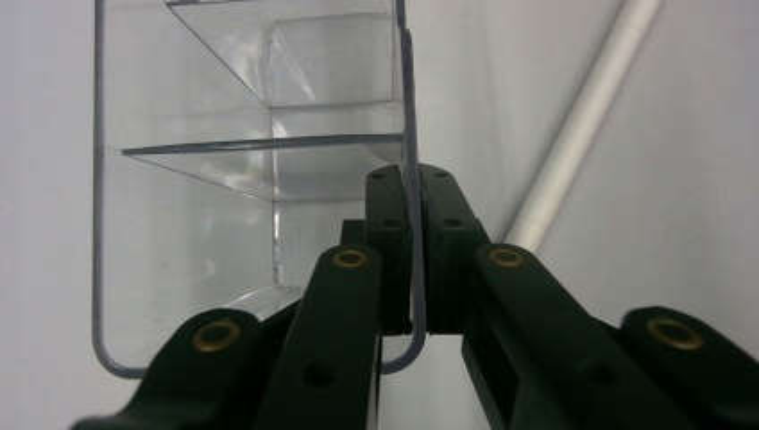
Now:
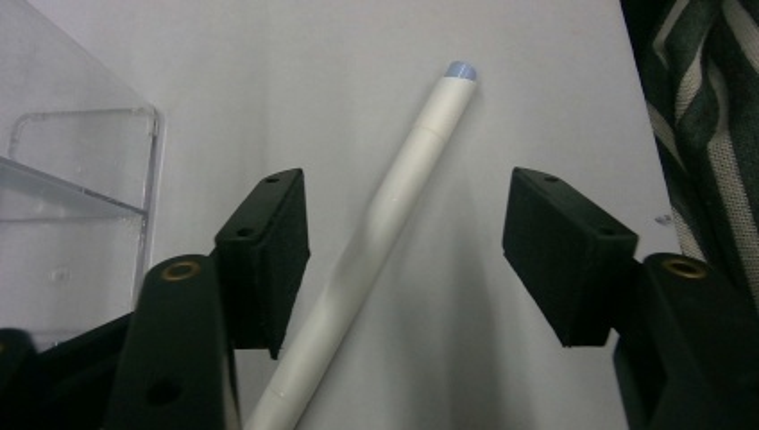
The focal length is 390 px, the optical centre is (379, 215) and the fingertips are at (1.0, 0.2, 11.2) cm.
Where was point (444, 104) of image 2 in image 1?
[646, 1]
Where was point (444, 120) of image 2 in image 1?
[646, 16]
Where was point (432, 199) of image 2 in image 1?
[626, 85]
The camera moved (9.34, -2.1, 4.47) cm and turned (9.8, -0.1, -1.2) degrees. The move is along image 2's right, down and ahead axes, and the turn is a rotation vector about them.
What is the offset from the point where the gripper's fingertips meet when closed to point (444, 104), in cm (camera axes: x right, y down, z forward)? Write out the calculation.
Same point in image 1: (646, 1)
Lens distortion: small
Without the rotation = (646, 1) rotated by (-9.8, 0.1, 1.2) degrees = (631, 86)
Parallax in x = 631 - 444 = 187 px
Pixels from centre = 631 - 379 = 252 px
Depth = (focal length * move right - pixels from centre * move ahead) / parallax = (390 * 9.34 - 252 * 4.47) / 187 = (3642.6 - 1126.44) / 187 = 2516.16 / 187 = 13.5 cm
Right of the camera = (x - centre x) * depth / focal length = (444 - 379) * 13.5 / 390 = 2.2 cm
Down from the camera = (y - centre y) * depth / focal length = (104 - 215) * 13.5 / 390 = -3.8 cm
From the fingertips = (right, down, depth) - fingertips = (2.2, -3.8, 13.5) - (1.0, 0.2, 11.2) = (1.2, -4.0, 2.3) cm
Is that point where the fingertips would close? no
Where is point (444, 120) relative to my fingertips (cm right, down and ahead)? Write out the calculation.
Same point in image 1: (646, 16)
Lens distortion: small
Without the rotation = (646, 16) rotated by (-9.8, 0.1, 1.2) degrees = (632, 99)
Parallax in x = 632 - 444 = 188 px
Pixels from centre = 632 - 379 = 253 px
Depth = (focal length * move right - pixels from centre * move ahead) / parallax = (390 * 9.34 - 253 * 4.47) / 188 = (3642.6 - 1130.91) / 188 = 2511.69 / 188 = 13.4 cm
Right of the camera = (x - centre x) * depth / focal length = (444 - 379) * 13.4 / 390 = 2.2 cm
Down from the camera = (y - centre y) * depth / focal length = (120 - 215) * 13.4 / 390 = -3.3 cm
From the fingertips = (right, down, depth) - fingertips = (2.2, -3.3, 13.4) - (1.0, 0.2, 11.2) = (1.2, -3.5, 2.2) cm
Is that point where the fingertips would close? no
